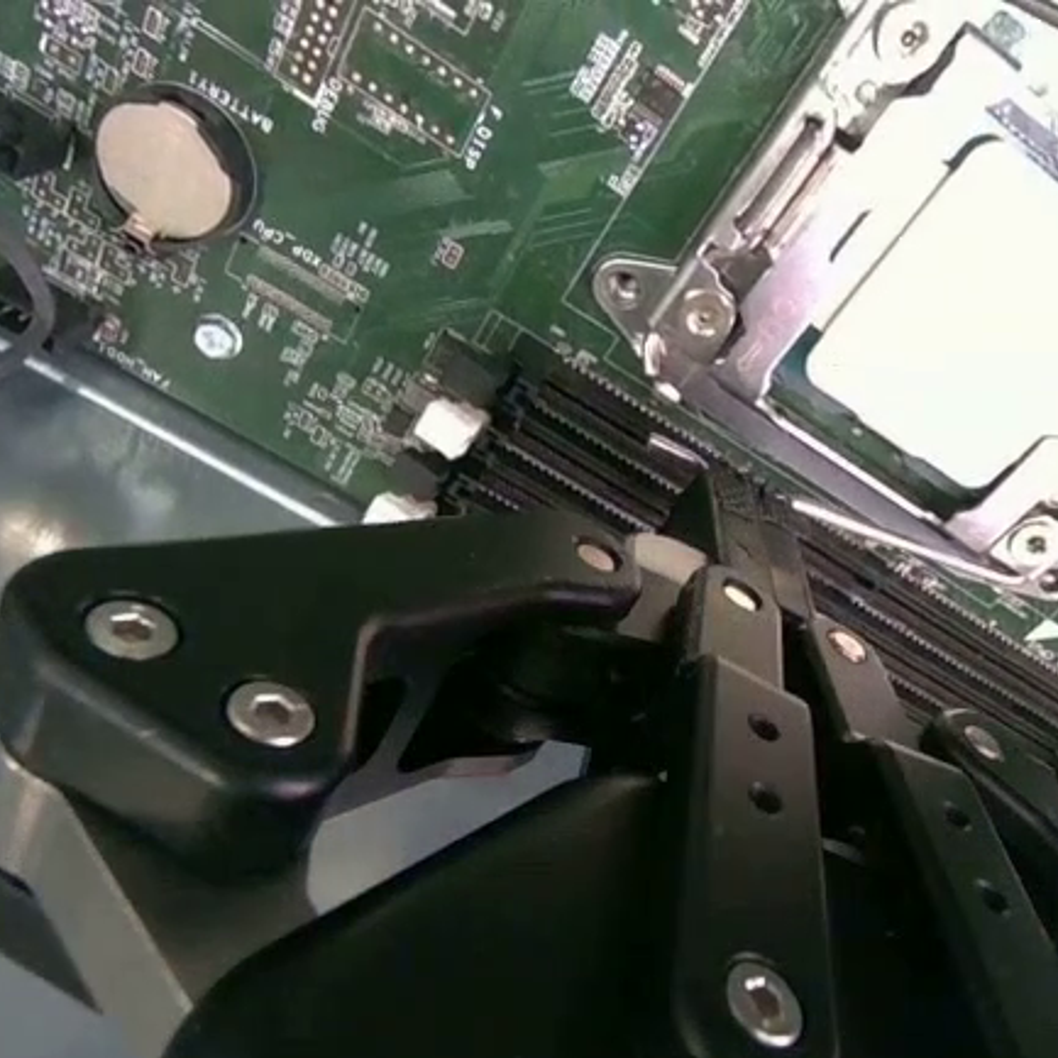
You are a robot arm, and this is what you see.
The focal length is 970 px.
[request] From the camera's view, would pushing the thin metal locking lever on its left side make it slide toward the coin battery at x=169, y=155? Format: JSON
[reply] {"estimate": "no"}
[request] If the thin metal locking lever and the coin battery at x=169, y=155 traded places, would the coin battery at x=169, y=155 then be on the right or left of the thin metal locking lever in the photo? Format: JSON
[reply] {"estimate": "right"}
